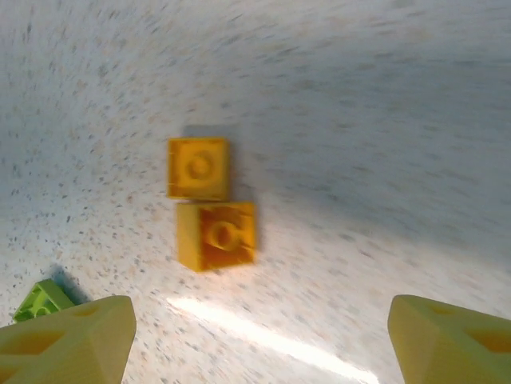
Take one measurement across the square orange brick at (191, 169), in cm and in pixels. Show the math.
True size ≈ 3.3 cm
Endpoints: (168, 169), (229, 169)
Size in pixels = 229 − 168 = 61 px
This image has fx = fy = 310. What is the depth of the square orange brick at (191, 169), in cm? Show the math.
Depth = focal length × true size ÷ size in pixels = 310 × 3.3 ÷ 61 = 16.8 cm
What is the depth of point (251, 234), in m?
0.160
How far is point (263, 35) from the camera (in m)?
0.162
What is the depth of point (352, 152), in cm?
15.2
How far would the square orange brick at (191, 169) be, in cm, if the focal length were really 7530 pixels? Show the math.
Depth = focal length × true size ÷ size in pixels = 7530 × 3.3 ÷ 61 = 407.4 cm
